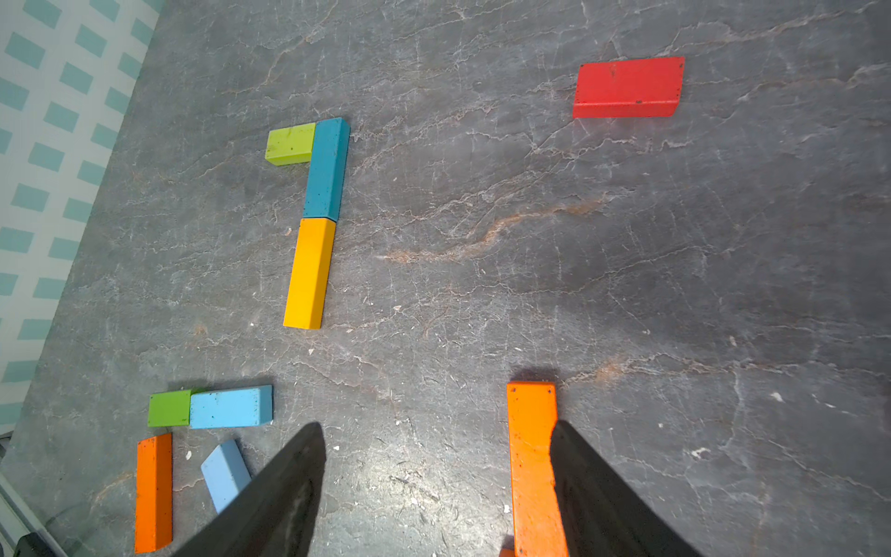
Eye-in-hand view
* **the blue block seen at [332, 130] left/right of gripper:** Left.
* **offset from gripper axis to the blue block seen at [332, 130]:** 10.0 cm left, 6.7 cm up.
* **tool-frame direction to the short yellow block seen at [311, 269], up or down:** Down.
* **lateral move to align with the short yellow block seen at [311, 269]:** 11.2 cm left.
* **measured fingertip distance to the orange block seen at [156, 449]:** 35.9 cm.
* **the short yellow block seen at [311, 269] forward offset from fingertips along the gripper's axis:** 17.8 cm.
